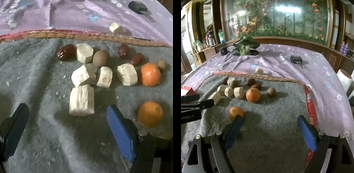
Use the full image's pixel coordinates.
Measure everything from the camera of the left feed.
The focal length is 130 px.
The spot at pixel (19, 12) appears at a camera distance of 23.9 centimetres.
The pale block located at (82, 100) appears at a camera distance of 13.2 centimetres.
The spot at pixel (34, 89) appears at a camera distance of 14.8 centimetres.
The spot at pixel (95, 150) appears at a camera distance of 12.8 centimetres.
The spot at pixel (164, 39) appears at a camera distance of 27.8 centimetres.
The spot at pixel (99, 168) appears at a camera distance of 11.8 centimetres.
